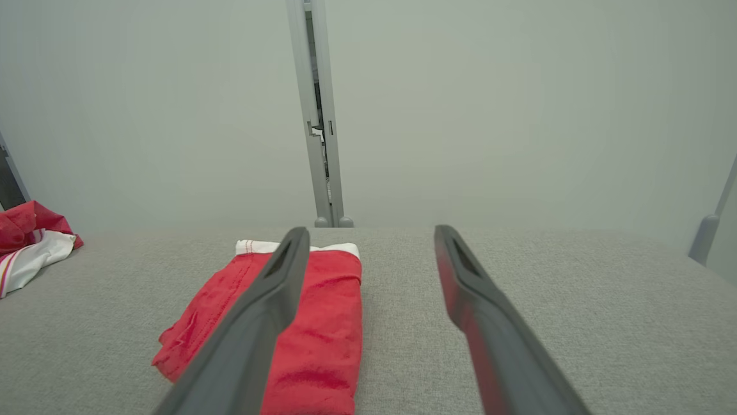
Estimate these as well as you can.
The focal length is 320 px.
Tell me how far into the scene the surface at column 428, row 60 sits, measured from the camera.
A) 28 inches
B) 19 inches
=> A
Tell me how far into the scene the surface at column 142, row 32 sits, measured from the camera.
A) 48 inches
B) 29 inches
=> B
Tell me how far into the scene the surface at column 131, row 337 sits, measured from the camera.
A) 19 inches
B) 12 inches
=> B
